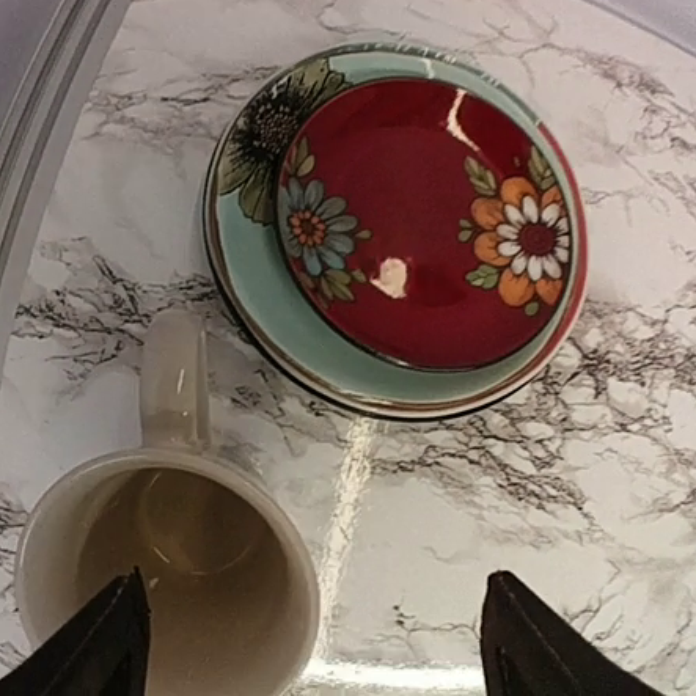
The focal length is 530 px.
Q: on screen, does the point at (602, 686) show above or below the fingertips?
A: below
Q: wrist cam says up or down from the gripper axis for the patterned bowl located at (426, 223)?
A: up
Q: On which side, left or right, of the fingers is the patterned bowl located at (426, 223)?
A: right
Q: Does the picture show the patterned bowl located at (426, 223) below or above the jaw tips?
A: above
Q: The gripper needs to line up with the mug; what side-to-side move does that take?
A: left by 74 mm
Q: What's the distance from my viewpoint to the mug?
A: 255 mm
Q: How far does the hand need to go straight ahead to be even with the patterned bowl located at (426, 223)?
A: 198 mm
